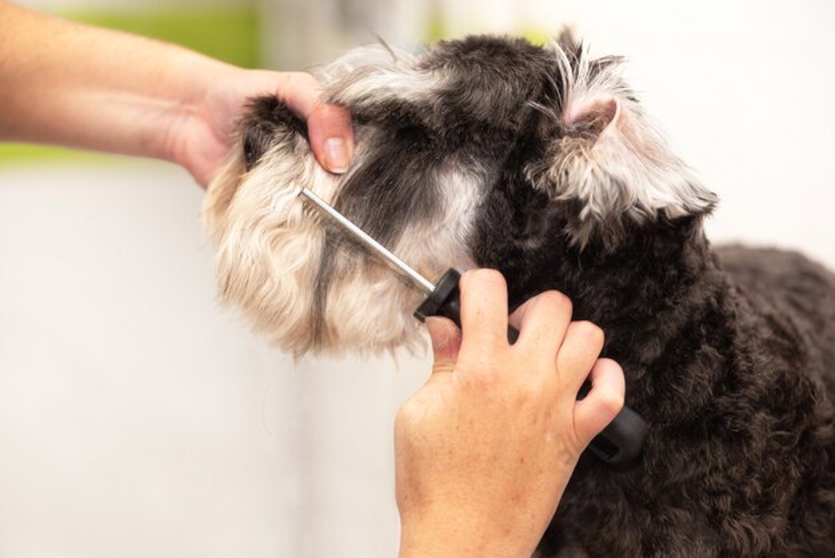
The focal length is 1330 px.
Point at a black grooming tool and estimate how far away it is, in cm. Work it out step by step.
Position in the image: (450, 306)
Endpoints: (303, 188), (639, 453)
Apparent size = √((639 - 303)² + (453 - 188)²) = 428 px
True size ≈ 18.0 cm
Distance = focal length × true size / apparent size = 1330 × 18.0 / 428 = 55.9 cm
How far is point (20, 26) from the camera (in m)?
0.703
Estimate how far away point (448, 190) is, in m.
0.574
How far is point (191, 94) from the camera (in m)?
0.695
